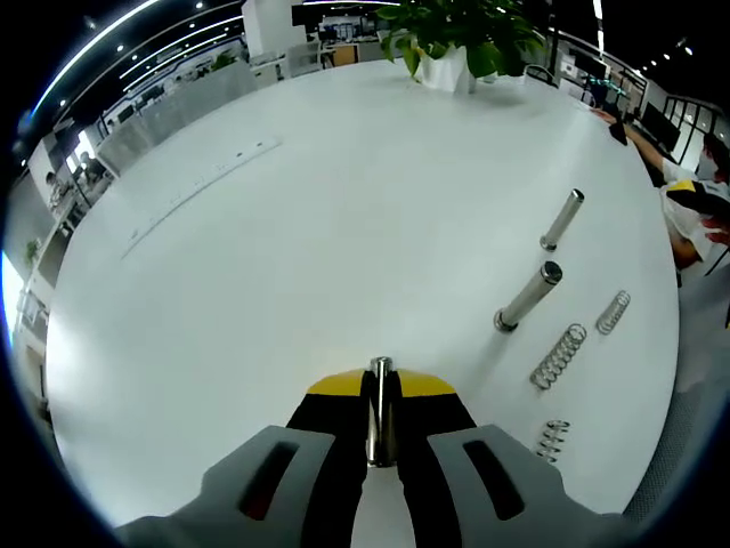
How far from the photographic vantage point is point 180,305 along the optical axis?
0.154 meters

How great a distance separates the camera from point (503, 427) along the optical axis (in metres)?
0.100

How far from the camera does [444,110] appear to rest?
35.0cm

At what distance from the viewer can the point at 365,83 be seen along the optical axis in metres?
0.493

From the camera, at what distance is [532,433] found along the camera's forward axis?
9.4 cm

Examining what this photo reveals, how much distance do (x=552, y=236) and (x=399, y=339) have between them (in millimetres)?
148

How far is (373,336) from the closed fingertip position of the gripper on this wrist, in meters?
0.029

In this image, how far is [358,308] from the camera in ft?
0.489

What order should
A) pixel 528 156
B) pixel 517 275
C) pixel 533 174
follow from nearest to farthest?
pixel 517 275
pixel 533 174
pixel 528 156

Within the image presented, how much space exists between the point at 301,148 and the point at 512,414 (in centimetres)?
34.4

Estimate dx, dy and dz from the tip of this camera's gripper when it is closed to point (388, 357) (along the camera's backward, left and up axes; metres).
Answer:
(-0.011, -0.004, 0.008)

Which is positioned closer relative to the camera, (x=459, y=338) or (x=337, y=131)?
(x=459, y=338)

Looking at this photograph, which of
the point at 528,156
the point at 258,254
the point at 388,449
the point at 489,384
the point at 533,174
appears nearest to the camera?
the point at 388,449

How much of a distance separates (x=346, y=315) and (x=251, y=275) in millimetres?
83

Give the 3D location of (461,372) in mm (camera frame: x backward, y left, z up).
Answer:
(-122, -49, -60)

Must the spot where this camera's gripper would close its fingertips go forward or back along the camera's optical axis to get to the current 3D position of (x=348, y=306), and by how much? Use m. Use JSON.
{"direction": "forward", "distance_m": 0.035}

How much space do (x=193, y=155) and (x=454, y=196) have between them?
0.476m

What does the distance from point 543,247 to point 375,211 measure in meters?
0.148

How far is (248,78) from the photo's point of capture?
590 mm

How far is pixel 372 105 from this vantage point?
1.211 ft

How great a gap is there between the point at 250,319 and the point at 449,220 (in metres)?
0.169

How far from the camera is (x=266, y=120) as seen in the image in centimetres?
37.9

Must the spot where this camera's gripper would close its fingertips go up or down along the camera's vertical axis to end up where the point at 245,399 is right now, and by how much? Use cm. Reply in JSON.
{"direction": "down", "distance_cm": 2.2}

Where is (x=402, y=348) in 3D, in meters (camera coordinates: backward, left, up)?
(-0.133, -0.016, -0.047)

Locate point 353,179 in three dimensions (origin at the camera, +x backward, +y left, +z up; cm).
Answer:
(-22.7, 2.1, 8.6)

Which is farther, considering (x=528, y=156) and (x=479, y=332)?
(x=528, y=156)
